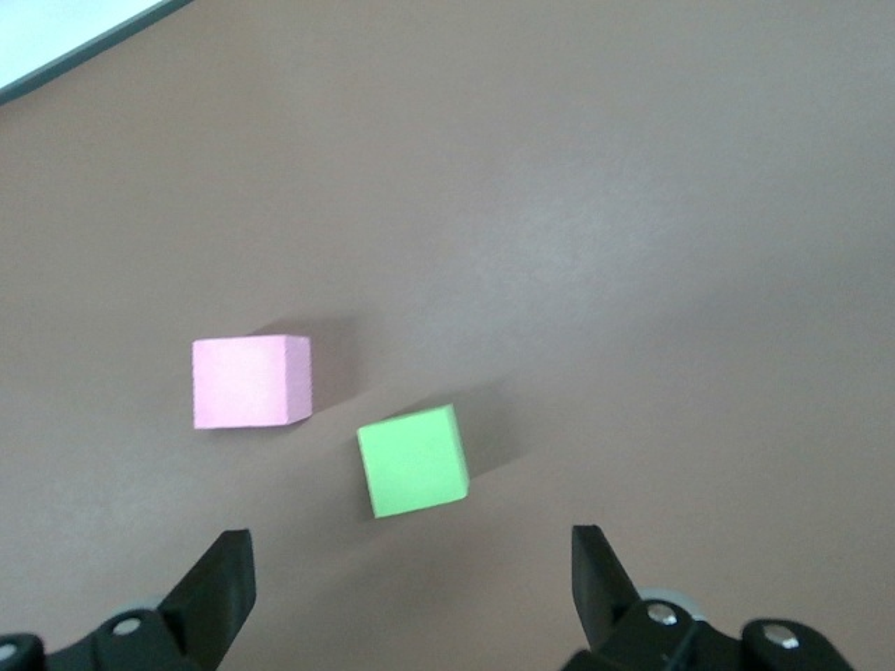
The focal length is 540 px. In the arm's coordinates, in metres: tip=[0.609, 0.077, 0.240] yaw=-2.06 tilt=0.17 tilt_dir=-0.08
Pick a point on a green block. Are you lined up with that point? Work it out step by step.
Green block: at (414, 462)
Going straight down, the gripper lands at: (451, 442)
Offset right in the picture: about -0.024 m
Offset up in the picture: about -0.013 m
Picture right, in the arm's axes = (cos(yaw), sin(yaw)) = (cos(-2.06), sin(-2.06)) = (-0.470, -0.883)
Picture up, in the arm's axes = (-sin(yaw), cos(yaw)) = (0.883, -0.470)
Move = offset right * picture right + offset up * picture up = -0.024 * (-0.470, -0.883) + (-0.013) * (0.883, -0.470) = (0.000, 0.027) m
Goal = tip + move = (0.609, 0.077) + (0.000, 0.027) = (0.609, 0.104) m
Distance to move = sqrt(0.000^2 + 0.027^2) = 0.027 m
Lined up (within 0.02 m)? 0.027 >= 0.02, so no
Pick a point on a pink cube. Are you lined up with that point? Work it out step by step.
Pink cube: at (249, 380)
Going straight down, the gripper lands at: (451, 442)
Offset right in the picture: about -0.132 m
Offset up in the picture: about 0.041 m
Picture right, in the arm's axes = (cos(yaw), sin(yaw)) = (cos(-2.06), sin(-2.06)) = (-0.470, -0.883)
Picture up, in the arm's axes = (-sin(yaw), cos(yaw)) = (0.883, -0.470)
Move = offset right * picture right + offset up * picture up = -0.132 * (-0.470, -0.883) + 0.041 * (0.883, -0.470) = (0.098, 0.097) m
Goal = tip + move = (0.609, 0.077) + (0.098, 0.097) = (0.707, 0.174) m
Distance to move = sqrt(0.098^2 + 0.097^2) = 0.138 m
Lined up (within 0.02 m)? 0.138 >= 0.02, so no
